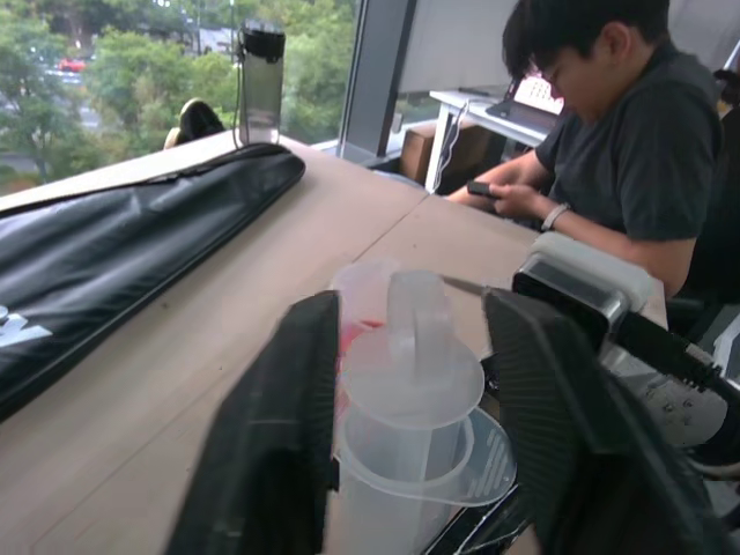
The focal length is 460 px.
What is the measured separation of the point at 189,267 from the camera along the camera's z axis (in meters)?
0.46

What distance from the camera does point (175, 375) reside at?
1.204ft

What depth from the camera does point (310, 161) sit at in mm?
736

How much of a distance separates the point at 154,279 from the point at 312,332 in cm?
39.5

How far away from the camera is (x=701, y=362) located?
0.804 ft

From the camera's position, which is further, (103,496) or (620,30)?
(620,30)

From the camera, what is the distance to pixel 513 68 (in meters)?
0.82

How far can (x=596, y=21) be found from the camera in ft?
2.39

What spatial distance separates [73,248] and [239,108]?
0.36m

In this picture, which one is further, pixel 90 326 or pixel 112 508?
pixel 90 326

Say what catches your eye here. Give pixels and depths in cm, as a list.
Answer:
- person (624, 126): 77.5 cm

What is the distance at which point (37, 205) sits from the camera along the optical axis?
43.8 cm

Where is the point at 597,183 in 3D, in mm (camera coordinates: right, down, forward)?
(404, -180, 840)

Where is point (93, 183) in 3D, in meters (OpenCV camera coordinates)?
(-0.316, -0.110, 0.508)

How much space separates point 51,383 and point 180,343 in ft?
0.31

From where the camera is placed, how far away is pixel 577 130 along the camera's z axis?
0.90 metres

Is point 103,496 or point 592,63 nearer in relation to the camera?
point 103,496
